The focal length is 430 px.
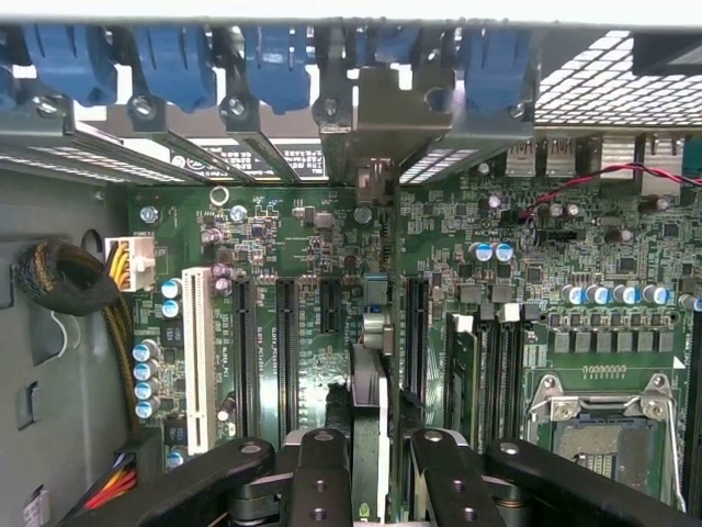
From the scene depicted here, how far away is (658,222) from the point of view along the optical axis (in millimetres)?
208

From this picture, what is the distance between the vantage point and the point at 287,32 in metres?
0.078

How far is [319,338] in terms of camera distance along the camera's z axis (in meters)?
0.208

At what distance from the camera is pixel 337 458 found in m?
0.096

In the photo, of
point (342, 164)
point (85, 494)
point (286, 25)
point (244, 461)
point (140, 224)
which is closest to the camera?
point (286, 25)

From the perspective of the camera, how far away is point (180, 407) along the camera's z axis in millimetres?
209

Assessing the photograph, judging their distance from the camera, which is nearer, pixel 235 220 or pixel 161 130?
pixel 161 130

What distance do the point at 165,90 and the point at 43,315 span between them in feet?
0.383

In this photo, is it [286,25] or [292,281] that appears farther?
[292,281]

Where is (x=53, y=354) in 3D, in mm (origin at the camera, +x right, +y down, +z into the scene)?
(-112, 32, 160)

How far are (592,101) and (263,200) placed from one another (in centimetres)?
13.7

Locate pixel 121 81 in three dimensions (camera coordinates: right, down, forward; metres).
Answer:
(-0.048, -0.039, 0.089)

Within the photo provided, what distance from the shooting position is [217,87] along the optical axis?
8.9 cm

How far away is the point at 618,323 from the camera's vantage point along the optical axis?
0.210 meters

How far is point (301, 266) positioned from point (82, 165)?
98 millimetres

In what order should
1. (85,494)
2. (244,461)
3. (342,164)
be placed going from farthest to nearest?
(85,494) > (342,164) > (244,461)

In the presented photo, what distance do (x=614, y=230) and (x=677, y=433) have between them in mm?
109

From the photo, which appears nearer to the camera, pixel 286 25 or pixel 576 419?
pixel 286 25

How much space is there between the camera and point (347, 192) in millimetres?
204

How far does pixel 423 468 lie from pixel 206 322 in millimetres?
137

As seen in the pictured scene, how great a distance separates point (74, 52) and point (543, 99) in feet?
0.411

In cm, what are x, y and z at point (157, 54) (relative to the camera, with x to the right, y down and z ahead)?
(-3.5, -3.9, 7.8)

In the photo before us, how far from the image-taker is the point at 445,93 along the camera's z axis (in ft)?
0.303
